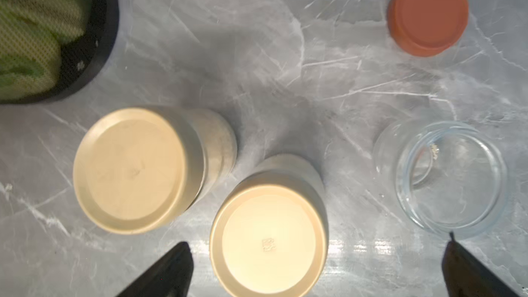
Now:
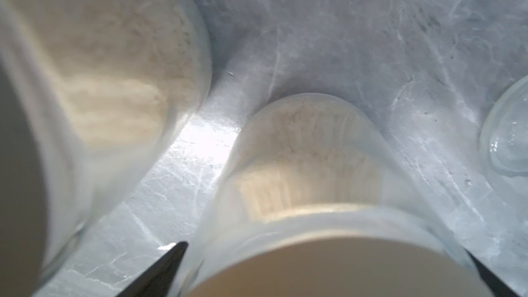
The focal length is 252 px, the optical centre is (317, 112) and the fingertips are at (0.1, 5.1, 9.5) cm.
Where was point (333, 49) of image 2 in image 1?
[290, 134]
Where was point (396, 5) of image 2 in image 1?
[314, 110]
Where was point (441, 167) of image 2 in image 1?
[361, 187]
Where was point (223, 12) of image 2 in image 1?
[241, 126]
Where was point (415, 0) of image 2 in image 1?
[322, 106]
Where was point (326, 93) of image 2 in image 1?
[289, 153]
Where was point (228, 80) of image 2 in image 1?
[244, 155]
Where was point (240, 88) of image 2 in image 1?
[250, 158]
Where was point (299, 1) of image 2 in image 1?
[272, 116]
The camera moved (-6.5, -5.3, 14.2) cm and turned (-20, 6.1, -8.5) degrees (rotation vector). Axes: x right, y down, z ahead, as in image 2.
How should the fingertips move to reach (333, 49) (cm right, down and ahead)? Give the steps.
Same point in image 1: (290, 134)
Lens distortion: small
Corrected for the turn = (290, 134) rotated by (20, -6.1, 8.5) degrees = (265, 38)
Parallax in x = 265 - 333 = -68 px
Pixels from centre = 265 - 317 = -52 px
Depth = (focal length * move right - pixels from centre * move ahead) / parallax = (252 * (-6.5) - (-52) * 14.2) / (-68) = (-1638 - (-738.4)) / (-68) = -899.6 / (-68) = 13.2 cm
Right of the camera: about 0.9 cm
Down from the camera: about -3.0 cm
Offset = (right, down, depth) - fingertips = (0.9, -3.0, 13.2) - (0.1, 5.1, 9.5) = (0.8, -8.1, 3.7) cm
Would the fingertips close on that exact spot? no
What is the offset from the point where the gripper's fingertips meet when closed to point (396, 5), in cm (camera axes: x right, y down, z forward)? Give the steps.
Same point in image 1: (314, 110)
Lens distortion: small
Corrected for the turn = (314, 110) rotated by (20, -6.1, 8.5) degrees = (293, 15)
Parallax in x = 293 - 396 = -103 px
Pixels from centre = 293 - 317 = -24 px
Depth = (focal length * move right - pixels from centre * move ahead) / parallax = (252 * (-6.5) - (-24) * 14.2) / (-103) = (-1638 - (-340.8)) / (-103) = -1297.2 / (-103) = 12.6 cm
Right of the camera: about 3.9 cm
Down from the camera: about -5.0 cm
Offset = (right, down, depth) - fingertips = (3.9, -5.0, 12.6) - (0.1, 5.1, 9.5) = (3.8, -10.1, 3.1) cm
Would the fingertips close on that exact spot? no
